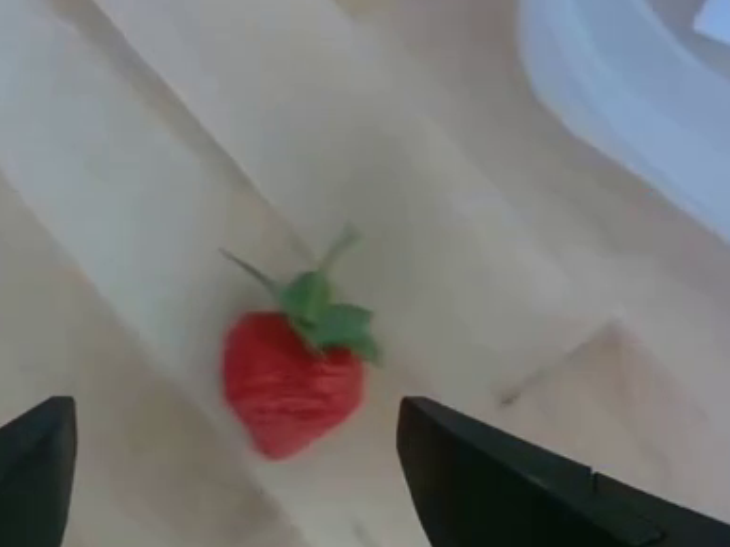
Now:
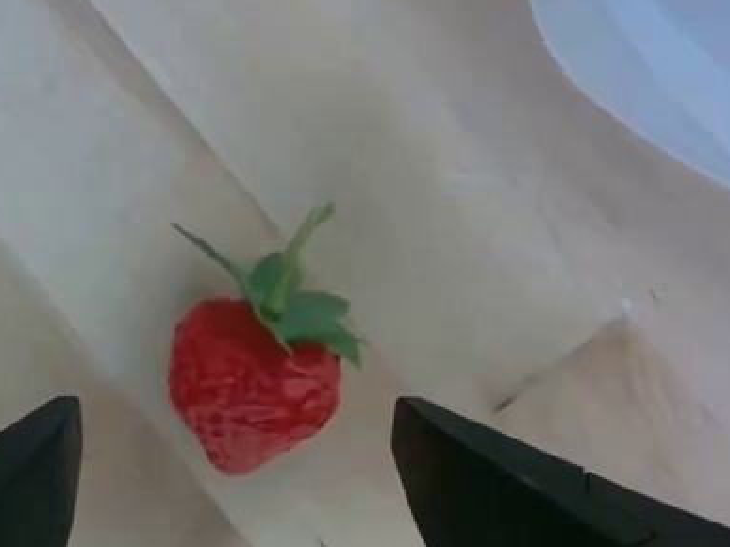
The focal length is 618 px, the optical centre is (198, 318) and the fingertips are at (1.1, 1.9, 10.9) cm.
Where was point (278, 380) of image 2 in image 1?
[313, 378]
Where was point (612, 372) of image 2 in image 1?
[608, 369]
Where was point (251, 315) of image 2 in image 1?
[289, 325]
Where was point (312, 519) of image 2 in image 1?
[345, 498]
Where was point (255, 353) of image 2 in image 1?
[293, 356]
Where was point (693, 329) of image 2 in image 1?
[679, 332]
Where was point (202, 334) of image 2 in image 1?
[248, 341]
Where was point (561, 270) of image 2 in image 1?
[558, 282]
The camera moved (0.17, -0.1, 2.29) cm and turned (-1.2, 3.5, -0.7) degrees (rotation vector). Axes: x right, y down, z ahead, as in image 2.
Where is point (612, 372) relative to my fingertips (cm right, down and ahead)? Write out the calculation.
Same point in image 1: (608, 369)
Lens distortion: small
With the camera's turn undone = (608, 369) rotated by (1.2, -3.5, 0.7) degrees = (555, 359)
Shift in x = 555 - 612 = -57 px
Pixels from centre = 555 - 198 = 357 px
Depth = (focal length * move right - pixels from centre * move ahead) / shift = (618 * 0.17 - 357 * 2.29) / (-57) = (105.06 - 817.53) / (-57) = -712.47 / (-57) = 12.5 cm
Right of the camera = (x - centre x) * depth / focal length = (612 - 198) * 12.5 / 618 = 8.4 cm
Down from the camera = (y - centre y) * depth / focal length = (372 - 318) * 12.5 / 618 = 1.1 cm
From the fingertips = (right, down, depth) - fingertips = (8.4, 1.1, 12.5) - (1.1, 1.9, 10.9) = (7.3, -0.8, 1.6) cm
Would closing now pinch that exact spot? no
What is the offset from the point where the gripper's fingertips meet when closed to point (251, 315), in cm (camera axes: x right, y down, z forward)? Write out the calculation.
Same point in image 1: (289, 325)
Lens distortion: small
With the camera's turn undone = (289, 325) rotated by (1.2, -3.5, 0.7) degrees = (251, 313)
Shift in y = 313 - 315 = -2 px, too small to triangulate
Depth ≈ 10.9 cm
Right of the camera = (x - centre x) * depth / focal length = (251 - 198) * 10.9 / 618 = 0.9 cm
Down from the camera = (y - centre y) * depth / focal length = (315 - 318) * 10.9 / 618 = -0.1 cm
From the fingertips = (right, down, depth) - fingertips = (0.9, -0.1, 10.9) - (1.1, 1.9, 10.9) = (-0.2, -2.0, 0.0) cm
Would closing now pinch that exact spot? maybe
